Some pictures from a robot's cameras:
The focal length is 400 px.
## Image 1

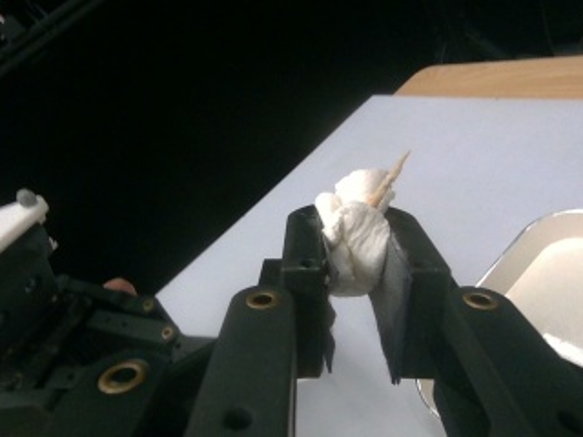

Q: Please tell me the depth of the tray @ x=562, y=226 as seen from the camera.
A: 23.3 centimeters.
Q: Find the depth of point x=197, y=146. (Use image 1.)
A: 104.9 centimeters.
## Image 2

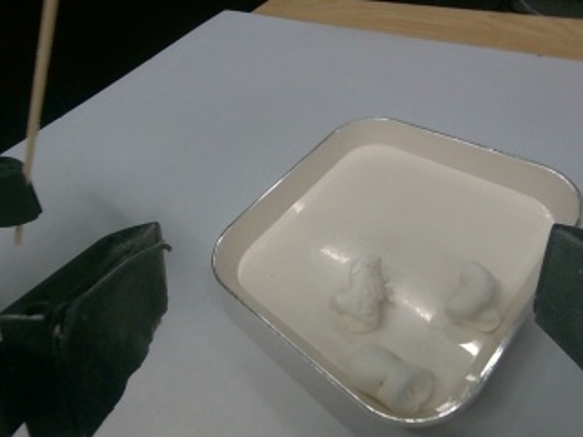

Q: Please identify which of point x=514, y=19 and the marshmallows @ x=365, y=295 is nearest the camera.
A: The marshmallows @ x=365, y=295.
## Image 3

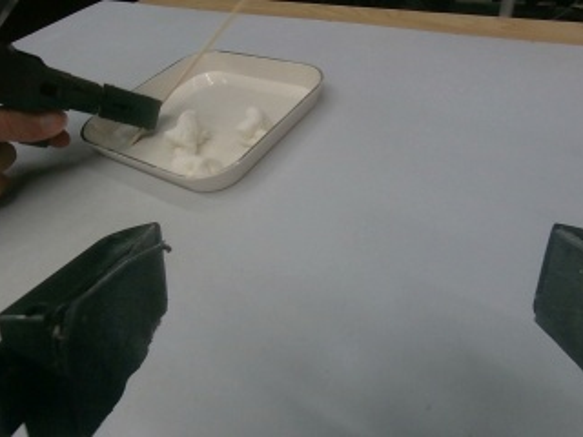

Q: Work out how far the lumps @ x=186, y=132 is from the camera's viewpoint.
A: 28.1 centimeters.
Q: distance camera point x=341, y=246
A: 20.8 centimeters.
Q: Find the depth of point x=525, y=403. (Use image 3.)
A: 14.2 centimeters.
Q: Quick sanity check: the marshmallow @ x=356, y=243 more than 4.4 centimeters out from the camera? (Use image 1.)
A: Yes.
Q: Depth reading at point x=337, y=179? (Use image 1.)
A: 44.7 centimeters.
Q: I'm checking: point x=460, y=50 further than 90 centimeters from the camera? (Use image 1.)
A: Yes.
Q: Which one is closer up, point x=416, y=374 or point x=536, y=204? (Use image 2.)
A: Point x=416, y=374.
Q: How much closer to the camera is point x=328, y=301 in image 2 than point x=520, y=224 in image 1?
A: 6.7 centimeters.
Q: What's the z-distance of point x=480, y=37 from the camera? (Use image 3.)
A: 34.4 centimeters.
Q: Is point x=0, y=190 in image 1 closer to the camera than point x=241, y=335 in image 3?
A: No.
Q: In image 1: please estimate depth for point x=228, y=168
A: 110.1 centimeters.
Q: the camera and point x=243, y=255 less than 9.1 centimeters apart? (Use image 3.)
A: No.
